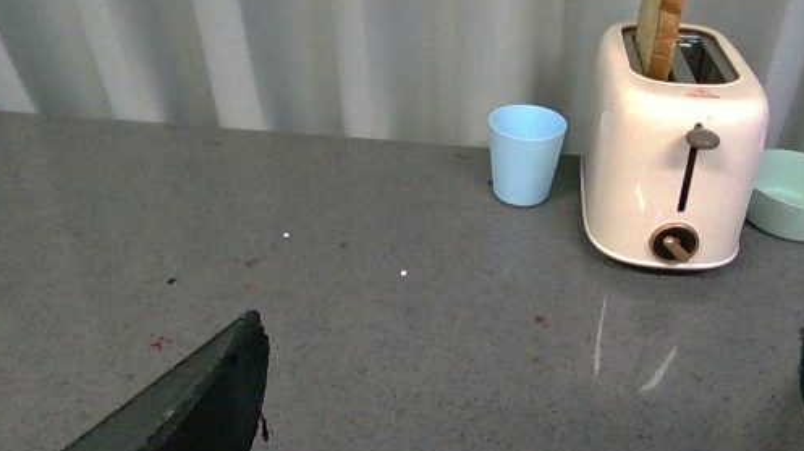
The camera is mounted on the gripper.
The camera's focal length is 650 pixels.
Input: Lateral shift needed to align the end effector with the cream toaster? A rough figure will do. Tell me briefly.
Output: Looks like 15 cm right.
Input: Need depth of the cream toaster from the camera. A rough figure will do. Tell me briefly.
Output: Somewhere near 49 cm.
